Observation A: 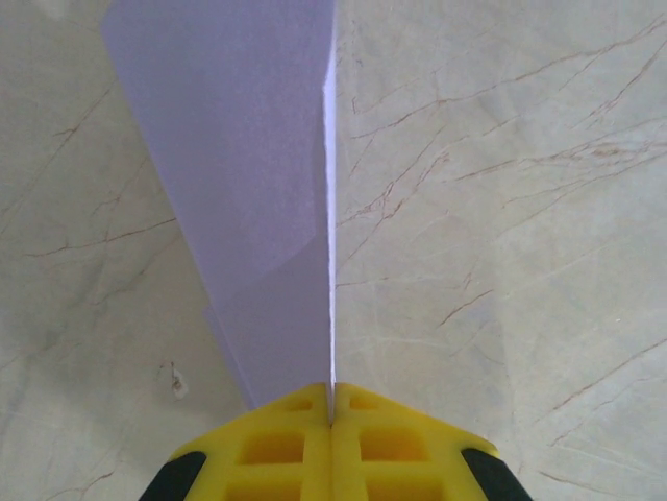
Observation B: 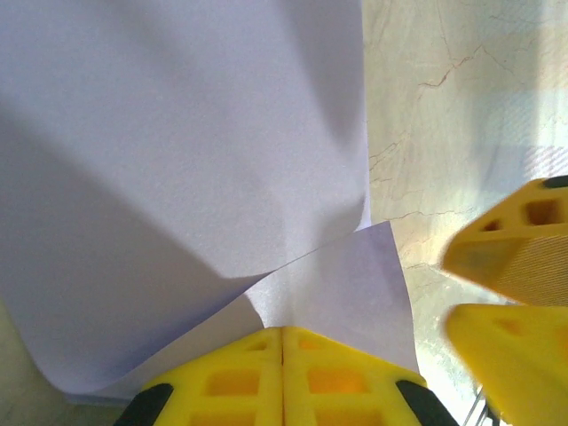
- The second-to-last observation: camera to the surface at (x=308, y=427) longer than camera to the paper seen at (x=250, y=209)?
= No
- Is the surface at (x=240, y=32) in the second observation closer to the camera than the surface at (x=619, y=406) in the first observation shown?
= Yes
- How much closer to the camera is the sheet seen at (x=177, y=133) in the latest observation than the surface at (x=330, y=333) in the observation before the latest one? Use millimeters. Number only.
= 58
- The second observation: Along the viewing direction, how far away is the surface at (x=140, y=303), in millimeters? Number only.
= 66
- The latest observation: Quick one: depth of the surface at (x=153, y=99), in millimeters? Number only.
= 62
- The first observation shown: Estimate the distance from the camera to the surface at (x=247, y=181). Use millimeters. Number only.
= 127
